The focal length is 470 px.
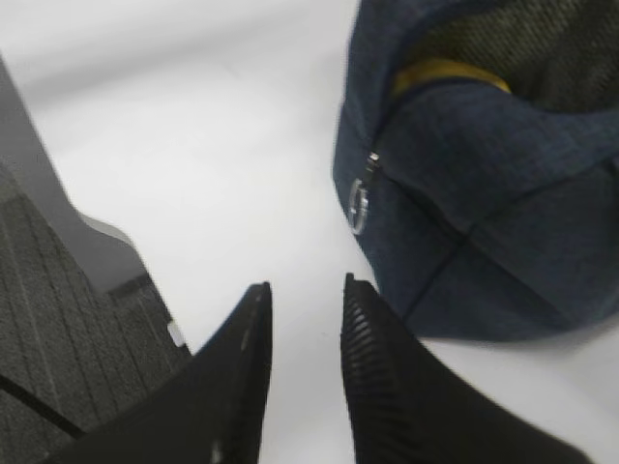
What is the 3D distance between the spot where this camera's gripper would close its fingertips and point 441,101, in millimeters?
89

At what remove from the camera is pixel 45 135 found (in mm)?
407

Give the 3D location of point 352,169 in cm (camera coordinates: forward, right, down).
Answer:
(28.2, 2.4, -2.6)

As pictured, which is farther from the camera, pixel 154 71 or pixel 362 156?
pixel 154 71

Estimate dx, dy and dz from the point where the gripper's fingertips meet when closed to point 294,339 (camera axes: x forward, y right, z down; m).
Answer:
(0.167, -0.009, 0.051)

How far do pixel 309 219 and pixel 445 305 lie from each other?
127 millimetres

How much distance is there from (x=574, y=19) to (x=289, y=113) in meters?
0.223

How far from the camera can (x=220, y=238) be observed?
1.113ft

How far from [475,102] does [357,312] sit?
0.304ft

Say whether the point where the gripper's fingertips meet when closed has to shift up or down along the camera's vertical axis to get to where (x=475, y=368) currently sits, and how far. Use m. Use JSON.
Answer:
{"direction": "down", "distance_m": 0.062}

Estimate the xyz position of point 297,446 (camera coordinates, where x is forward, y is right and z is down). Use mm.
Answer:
(250, -8, 121)

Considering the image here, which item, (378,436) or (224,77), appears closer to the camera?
(378,436)

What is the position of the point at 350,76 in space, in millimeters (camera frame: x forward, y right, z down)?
(244, 20, -70)

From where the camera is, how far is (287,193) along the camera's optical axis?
14.31 inches

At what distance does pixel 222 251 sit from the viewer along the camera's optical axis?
33.2cm

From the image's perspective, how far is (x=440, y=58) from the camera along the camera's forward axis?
0.256m

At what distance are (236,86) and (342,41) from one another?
0.412ft

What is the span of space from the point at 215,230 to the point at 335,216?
0.088m

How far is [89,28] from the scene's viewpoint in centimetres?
51.4

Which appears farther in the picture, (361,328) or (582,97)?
(582,97)

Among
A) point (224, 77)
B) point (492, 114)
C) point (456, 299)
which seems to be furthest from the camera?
point (224, 77)

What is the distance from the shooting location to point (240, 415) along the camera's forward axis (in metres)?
0.069

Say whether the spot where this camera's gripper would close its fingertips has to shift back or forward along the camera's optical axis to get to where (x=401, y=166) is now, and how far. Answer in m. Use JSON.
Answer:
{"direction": "forward", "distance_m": 0.071}

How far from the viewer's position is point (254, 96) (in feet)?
1.434

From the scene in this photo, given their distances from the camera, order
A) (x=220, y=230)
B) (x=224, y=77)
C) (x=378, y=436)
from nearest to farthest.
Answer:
(x=378, y=436) → (x=220, y=230) → (x=224, y=77)

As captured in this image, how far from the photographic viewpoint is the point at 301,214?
1.149ft

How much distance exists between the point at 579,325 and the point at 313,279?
154mm
